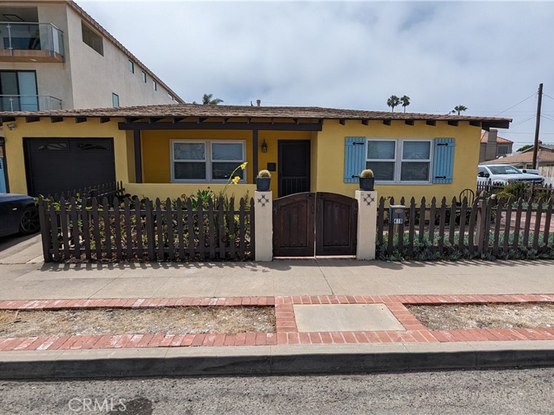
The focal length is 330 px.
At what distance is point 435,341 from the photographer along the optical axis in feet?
10.5

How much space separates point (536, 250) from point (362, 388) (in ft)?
17.2

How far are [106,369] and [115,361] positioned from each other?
0.10m

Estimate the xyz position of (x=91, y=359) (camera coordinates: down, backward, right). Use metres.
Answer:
(1.31, -2.86, -1.60)

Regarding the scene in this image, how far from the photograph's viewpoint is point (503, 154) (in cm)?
6192

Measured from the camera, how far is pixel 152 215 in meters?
5.77

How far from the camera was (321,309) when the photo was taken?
3884 millimetres

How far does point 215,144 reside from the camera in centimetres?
1101

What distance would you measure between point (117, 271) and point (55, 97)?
14.9 meters

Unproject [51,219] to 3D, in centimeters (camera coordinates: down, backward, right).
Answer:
(20, -563, -384)

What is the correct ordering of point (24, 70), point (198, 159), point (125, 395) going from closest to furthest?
point (125, 395)
point (198, 159)
point (24, 70)

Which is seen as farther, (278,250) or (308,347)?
(278,250)

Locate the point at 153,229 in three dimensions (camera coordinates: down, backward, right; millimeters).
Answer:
(375, -5749, -2145)

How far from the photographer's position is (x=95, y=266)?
545 cm

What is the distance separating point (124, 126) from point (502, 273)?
31.4 feet

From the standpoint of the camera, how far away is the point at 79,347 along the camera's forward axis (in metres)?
3.03

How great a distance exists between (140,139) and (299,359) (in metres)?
8.89

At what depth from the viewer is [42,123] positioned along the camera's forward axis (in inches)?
375

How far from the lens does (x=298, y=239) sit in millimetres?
5942

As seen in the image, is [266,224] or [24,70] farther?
[24,70]

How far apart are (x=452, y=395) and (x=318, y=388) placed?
105 cm

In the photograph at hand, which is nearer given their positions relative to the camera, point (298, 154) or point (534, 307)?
point (534, 307)

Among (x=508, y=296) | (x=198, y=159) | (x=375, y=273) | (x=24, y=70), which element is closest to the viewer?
(x=508, y=296)
